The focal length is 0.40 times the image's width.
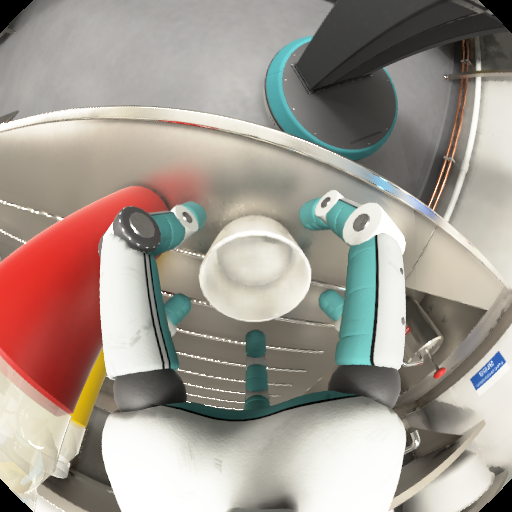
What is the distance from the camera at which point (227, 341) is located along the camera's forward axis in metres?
0.241

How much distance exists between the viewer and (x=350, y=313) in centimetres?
4.7

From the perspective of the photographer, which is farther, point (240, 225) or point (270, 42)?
point (270, 42)

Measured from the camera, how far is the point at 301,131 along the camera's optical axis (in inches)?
25.56

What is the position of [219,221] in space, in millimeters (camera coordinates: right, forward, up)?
(-30, 166, 29)

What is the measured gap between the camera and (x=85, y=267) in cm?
6.5

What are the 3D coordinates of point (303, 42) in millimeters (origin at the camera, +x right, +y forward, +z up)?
(178, 448, 800)

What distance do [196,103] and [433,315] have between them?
1.335 m

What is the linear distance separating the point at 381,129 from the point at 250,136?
836 mm

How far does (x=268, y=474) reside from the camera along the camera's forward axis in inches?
0.73

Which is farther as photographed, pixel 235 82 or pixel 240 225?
pixel 235 82

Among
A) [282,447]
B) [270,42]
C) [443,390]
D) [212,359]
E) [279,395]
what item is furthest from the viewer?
[270,42]

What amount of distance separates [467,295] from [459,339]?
1.006ft

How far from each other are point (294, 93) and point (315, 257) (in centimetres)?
70.7

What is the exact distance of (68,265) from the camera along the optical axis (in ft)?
0.189

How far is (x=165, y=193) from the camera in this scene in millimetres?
152

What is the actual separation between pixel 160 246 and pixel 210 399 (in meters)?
0.427

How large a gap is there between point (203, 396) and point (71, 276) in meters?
0.409

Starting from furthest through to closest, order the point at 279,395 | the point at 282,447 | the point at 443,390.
the point at 443,390
the point at 279,395
the point at 282,447

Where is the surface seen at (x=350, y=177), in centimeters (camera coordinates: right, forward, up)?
(7.8, 14.9, 6.5)

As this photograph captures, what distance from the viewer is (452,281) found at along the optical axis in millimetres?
215

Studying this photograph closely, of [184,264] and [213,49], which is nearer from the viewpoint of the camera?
[184,264]

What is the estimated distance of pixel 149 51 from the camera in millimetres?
572
